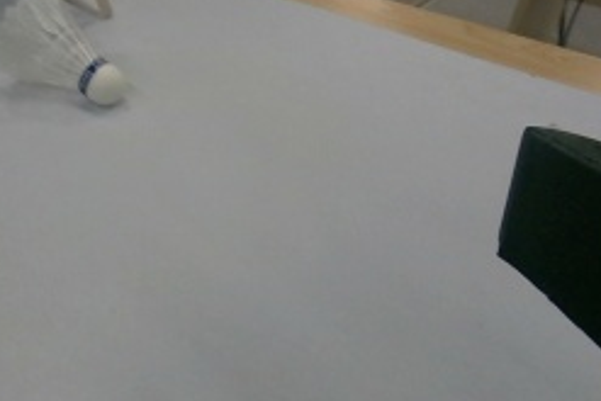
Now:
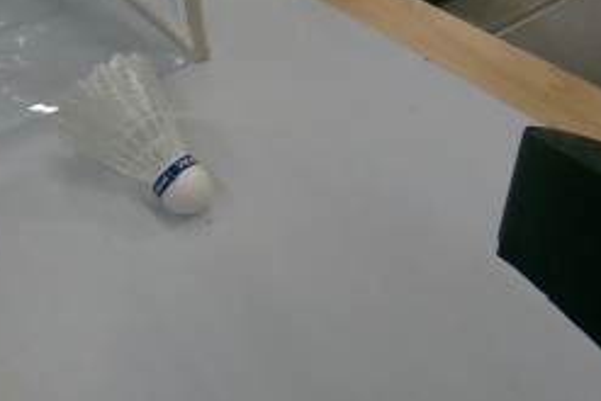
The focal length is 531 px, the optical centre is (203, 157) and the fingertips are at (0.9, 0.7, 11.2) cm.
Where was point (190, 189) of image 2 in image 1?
[107, 81]
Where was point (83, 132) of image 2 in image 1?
[14, 48]
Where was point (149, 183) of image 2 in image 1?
[75, 86]
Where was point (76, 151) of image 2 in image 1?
[13, 81]
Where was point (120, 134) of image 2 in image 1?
[44, 46]
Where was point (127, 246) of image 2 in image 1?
[63, 131]
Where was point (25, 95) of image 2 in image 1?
out of view
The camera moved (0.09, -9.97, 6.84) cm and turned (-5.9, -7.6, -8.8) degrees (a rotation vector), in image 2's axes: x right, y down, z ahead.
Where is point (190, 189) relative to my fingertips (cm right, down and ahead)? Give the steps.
Same point in image 1: (107, 81)
Lens distortion: small
Without the rotation = (107, 81) rotated by (5.9, 7.6, 8.8) degrees = (194, 17)
Disparity in y = 17 - 189 = -172 px
Pixels from centre = 17 - 157 = -140 px
Depth = (focal length * move down - pixels from centre * move ahead) / disparity = (531 * (-9.97) - (-140) * 6.84) / (-172) = (-5294.07 - (-957.6)) / (-172) = -4336.47 / (-172) = 25.2 cm
Right of the camera = (x - centre x) * depth / focal length = (190 - 203) * 25.2 / 531 = -0.6 cm
Down from the camera = (y - centre y) * depth / focal length = (189 - 157) * 25.2 / 531 = 1.5 cm
From the fingertips = (right, down, depth) - fingertips = (-0.6, 1.5, 25.2) - (0.9, 0.7, 11.2) = (-1.5, 0.8, 14.0) cm
Between the fingers? no
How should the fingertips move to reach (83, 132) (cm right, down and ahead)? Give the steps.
Same point in image 1: (14, 48)
Lens distortion: small
Without the rotation = (14, 48) rotated by (5.9, 7.6, 8.8) degrees = (108, -28)
Disparity in y = -28 - 132 = -160 px
Pixels from centre = -28 - 157 = -185 px
Depth = (focal length * move down - pixels from centre * move ahead) / disparity = (531 * (-9.97) - (-185) * 6.84) / (-160) = (-5294.07 - (-1265.4)) / (-160) = -4028.67 / (-160) = 25.2 cm
Right of the camera = (x - centre x) * depth / focal length = (83 - 203) * 25.2 / 531 = -5.7 cm
Down from the camera = (y - centre y) * depth / focal length = (132 - 157) * 25.2 / 531 = -1.2 cm
From the fingertips = (right, down, depth) - fingertips = (-5.7, -1.2, 25.2) - (0.9, 0.7, 11.2) = (-6.6, -1.9, 14.0) cm
Between the fingers? no
